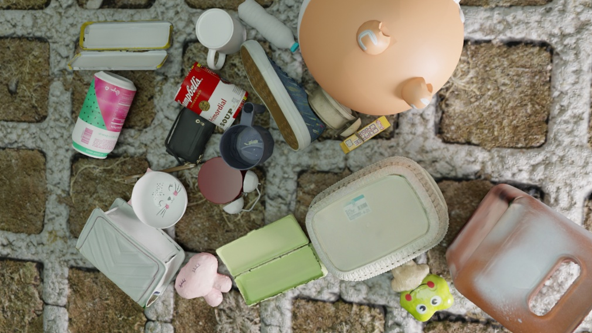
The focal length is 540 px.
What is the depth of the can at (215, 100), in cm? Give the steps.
Edge pixels: (183, 79), (238, 113)
Actual size parallel to the image plane ≈ 12.4 cm
Size in pixels = √((238 − 183)² + (113 − 79)²) = 65 px
Distance from the camera = focal length × actual size ÷ size in pixels = 540 × 12.4 ÷ 65 = 103.0 cm
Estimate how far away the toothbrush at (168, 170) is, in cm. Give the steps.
Edge pixels: (122, 181), (196, 163)
Actual size parallel to the image plane ≈ 15.9 cm
Size in pixels = √((196 − 122)² + (181 − 163)²) = 76 px
Distance from the camera = focal length × actual size ÷ size in pixels = 540 × 15.9 ÷ 76 = 113.0 cm
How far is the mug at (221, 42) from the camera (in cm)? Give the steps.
Edge pixels: (218, 8), (218, 70)
Actual size parallel to the image plane ≈ 11.8 cm
Size in pixels = 70 − 8 = 62 px
Distance from the camera = focal length × actual size ÷ size in pixels = 540 × 11.8 ÷ 62 = 102.8 cm
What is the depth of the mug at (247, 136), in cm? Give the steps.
Edge pixels: (247, 102), (246, 169)
Actual size parallel to the image plane ≈ 12.8 cm
Size in pixels = √((247 − 246)² + (169 − 102)²) = 67 px
Distance from the camera = focal length × actual size ÷ size in pixels = 540 × 12.8 ÷ 67 = 103.2 cm
